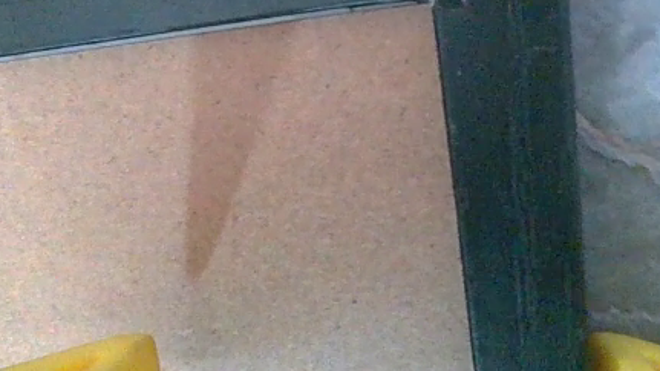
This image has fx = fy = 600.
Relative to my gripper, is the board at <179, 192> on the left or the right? left
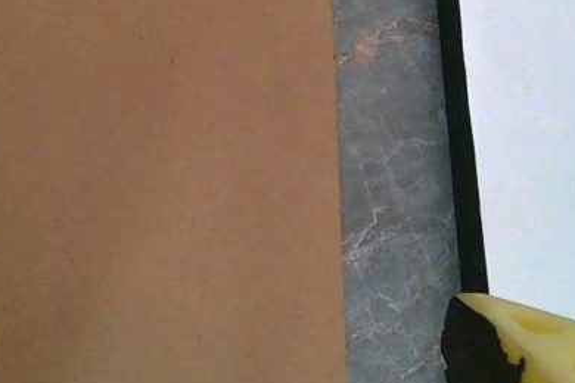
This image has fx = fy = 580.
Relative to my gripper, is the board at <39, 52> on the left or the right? left
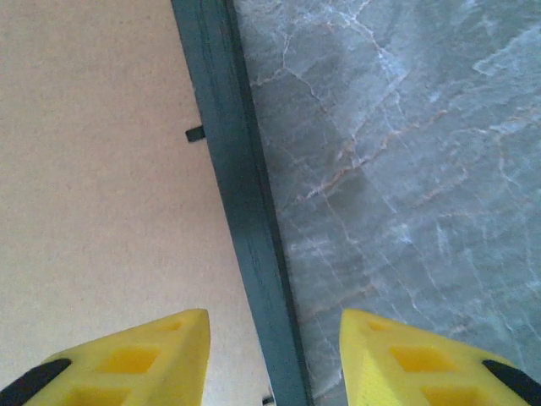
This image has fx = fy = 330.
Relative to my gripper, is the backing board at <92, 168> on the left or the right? left
